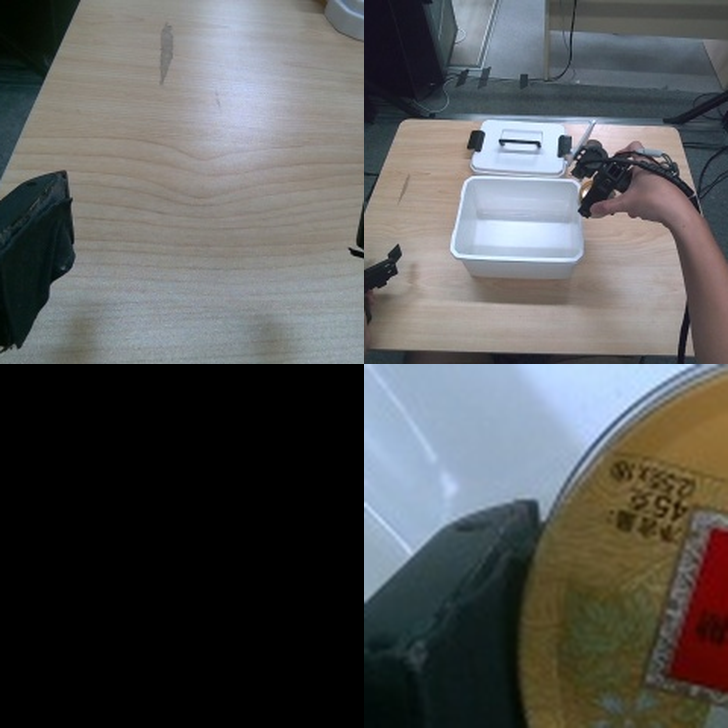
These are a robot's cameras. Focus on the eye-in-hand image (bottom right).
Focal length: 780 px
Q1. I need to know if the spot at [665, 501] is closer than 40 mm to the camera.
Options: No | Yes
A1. No

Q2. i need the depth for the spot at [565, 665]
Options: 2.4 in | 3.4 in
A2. 3.4 in

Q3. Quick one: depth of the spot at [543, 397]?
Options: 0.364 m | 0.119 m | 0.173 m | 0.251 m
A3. 0.251 m

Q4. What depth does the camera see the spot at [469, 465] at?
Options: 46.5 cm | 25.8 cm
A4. 25.8 cm

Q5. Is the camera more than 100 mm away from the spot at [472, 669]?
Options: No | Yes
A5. No

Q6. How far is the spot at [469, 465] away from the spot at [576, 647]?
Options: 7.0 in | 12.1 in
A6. 7.0 in

